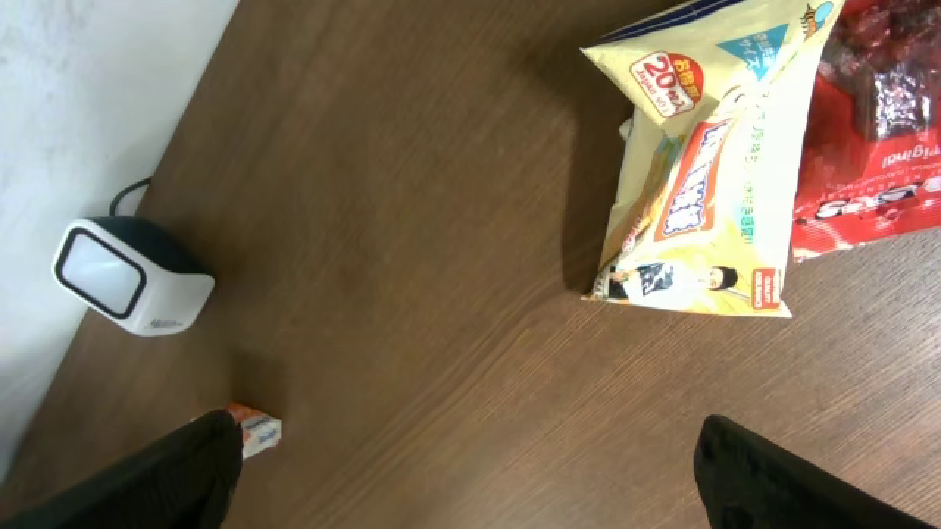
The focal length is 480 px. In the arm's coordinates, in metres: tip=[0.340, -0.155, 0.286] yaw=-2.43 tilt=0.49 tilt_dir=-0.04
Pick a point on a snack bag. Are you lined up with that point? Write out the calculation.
Snack bag: at (710, 65)
Spot straight below the gripper: (600, 279)
Error right in the image: about 0.056 m
Error up in the image: about 0.120 m
Image right, in the arm's axes = (cos(yaw), sin(yaw)) = (cos(-2.43), sin(-2.43)) = (-0.757, -0.653)
Image up, in the arm's axes = (-sin(yaw), cos(yaw)) = (0.653, -0.757)
Move = error right * image right + error up * image up = 0.056 * (-0.757, -0.653) + 0.120 * (0.653, -0.757) = (0.036, -0.127) m
Goal = tip + move = (0.340, -0.155) + (0.036, -0.127) = (0.376, -0.282) m
Distance to move = sqrt(0.036^2 + (-0.127)^2) = 0.132 m
Lined up (within 0.02 m)? 0.132 >= 0.02, so no
